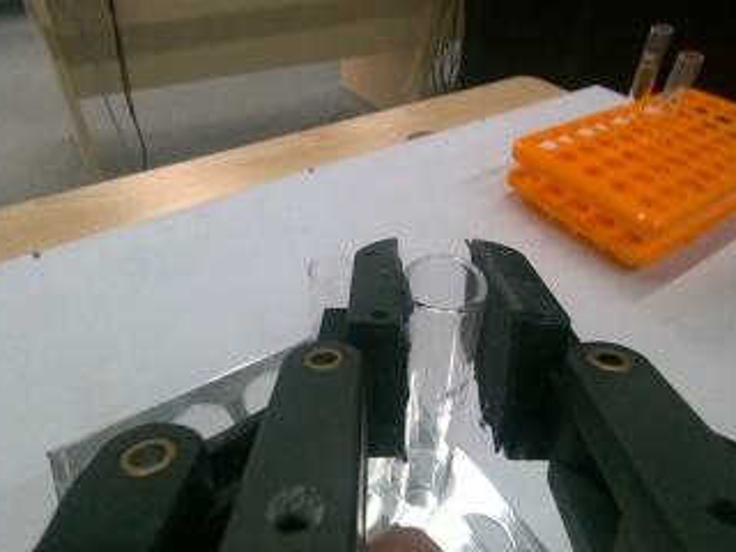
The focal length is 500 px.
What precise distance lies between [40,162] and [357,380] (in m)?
2.071

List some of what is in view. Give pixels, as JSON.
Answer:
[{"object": "metal rack", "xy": [189, 422]}, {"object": "clear upright test tube", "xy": [438, 346]}]

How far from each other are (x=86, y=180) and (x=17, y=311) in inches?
63.39

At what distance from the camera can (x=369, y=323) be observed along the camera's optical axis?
0.081m

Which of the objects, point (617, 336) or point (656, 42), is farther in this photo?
point (656, 42)

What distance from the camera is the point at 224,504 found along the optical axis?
6.4 centimetres

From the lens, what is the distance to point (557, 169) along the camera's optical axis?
336mm

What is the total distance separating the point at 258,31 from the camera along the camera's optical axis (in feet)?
4.848

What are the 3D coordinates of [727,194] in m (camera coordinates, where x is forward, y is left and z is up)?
(0.331, -0.246, 0.056)

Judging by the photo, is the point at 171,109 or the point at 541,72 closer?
the point at 541,72

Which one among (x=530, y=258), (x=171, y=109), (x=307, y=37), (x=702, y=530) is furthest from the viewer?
(x=171, y=109)

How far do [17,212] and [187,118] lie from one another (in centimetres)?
175.3

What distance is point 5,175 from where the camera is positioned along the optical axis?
167.9cm

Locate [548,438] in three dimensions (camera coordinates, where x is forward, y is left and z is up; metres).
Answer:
(0.083, -0.031, -0.027)

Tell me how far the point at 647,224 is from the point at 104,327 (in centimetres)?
31.9

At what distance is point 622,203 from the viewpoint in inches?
11.98

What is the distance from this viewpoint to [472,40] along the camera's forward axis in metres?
1.397

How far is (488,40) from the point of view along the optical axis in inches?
54.87
